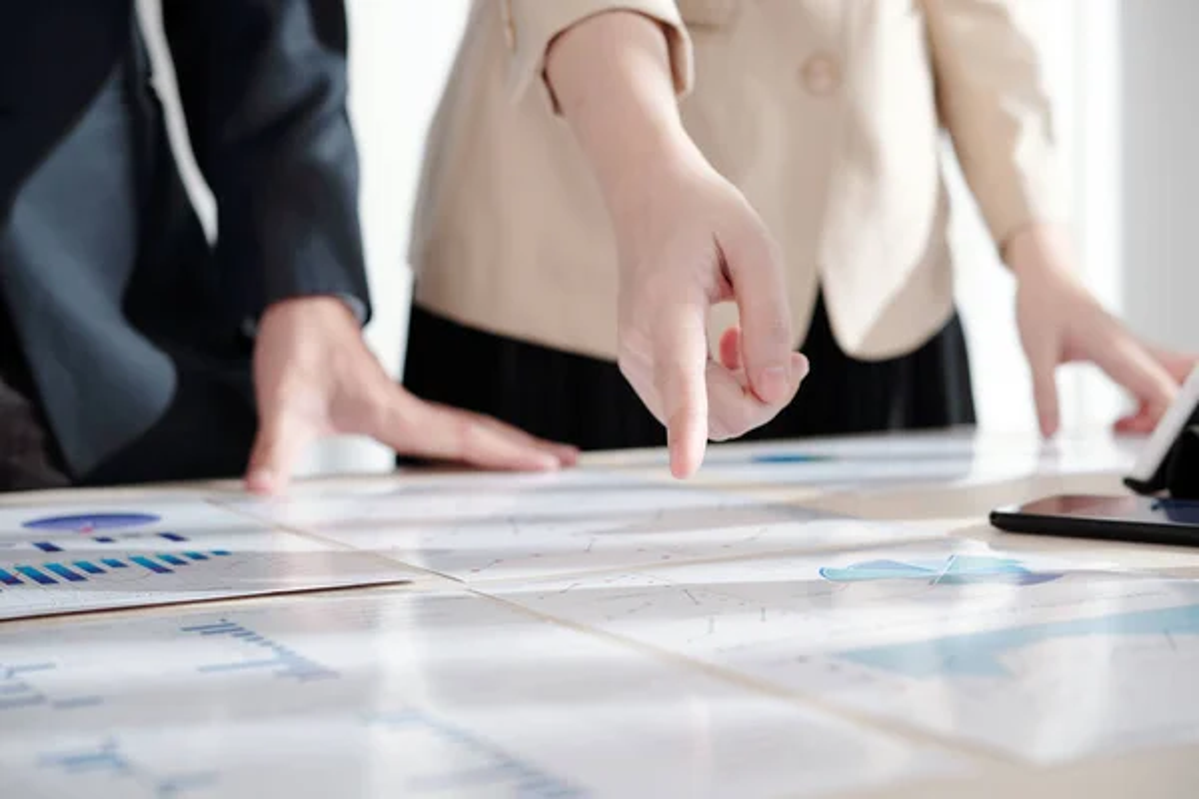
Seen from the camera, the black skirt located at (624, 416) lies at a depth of 4.9 ft.
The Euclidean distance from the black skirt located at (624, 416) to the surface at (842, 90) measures 0.9 ft.
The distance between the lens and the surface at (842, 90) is 4.6 ft.
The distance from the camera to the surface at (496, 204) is 4.6 ft.
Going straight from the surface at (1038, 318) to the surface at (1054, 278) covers 0.1 ft.
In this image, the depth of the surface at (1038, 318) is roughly 4.7 ft.
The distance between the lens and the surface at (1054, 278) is 4.6 ft.
